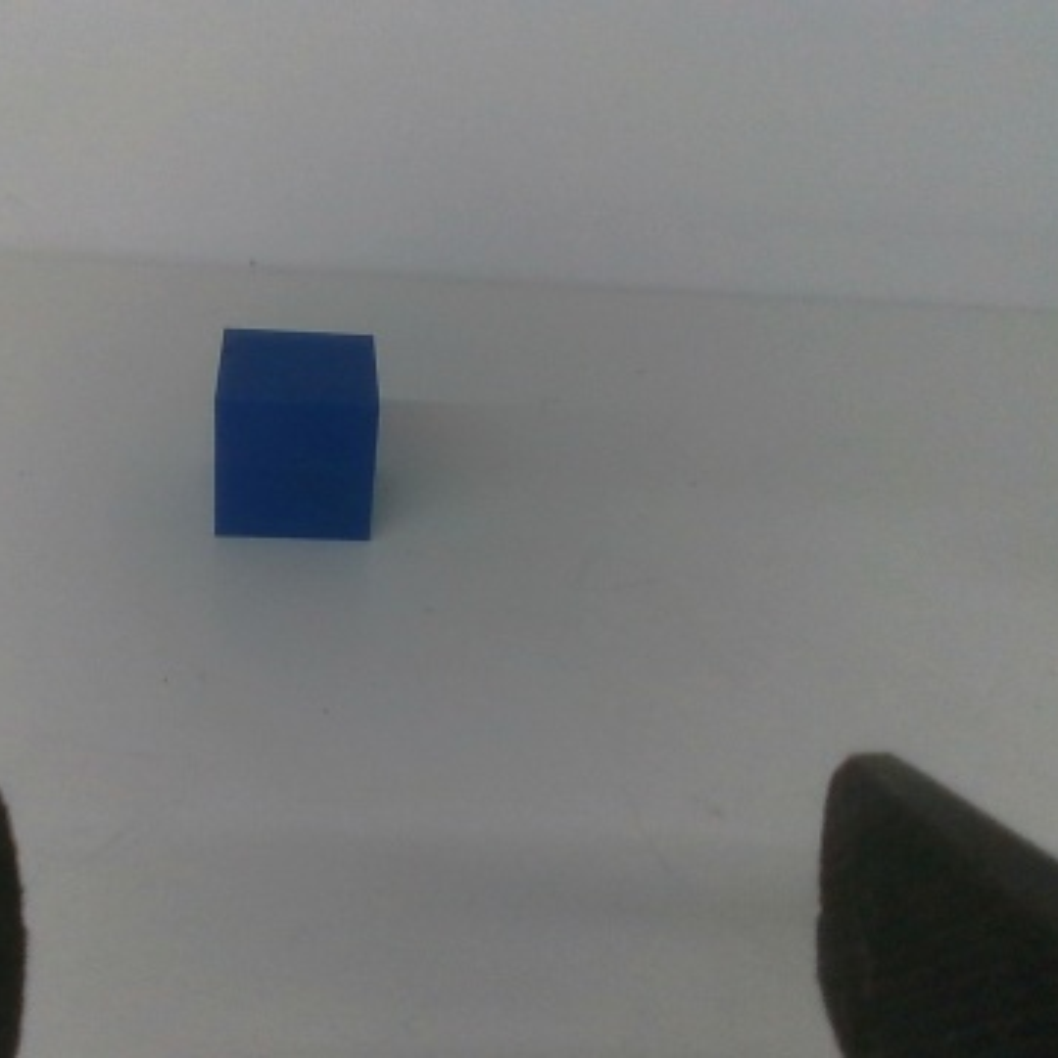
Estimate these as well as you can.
Prompt: Width across the blue cube at (x=298, y=439), please.
(A) 0.086 m
(B) 0.050 m
Response: (B)

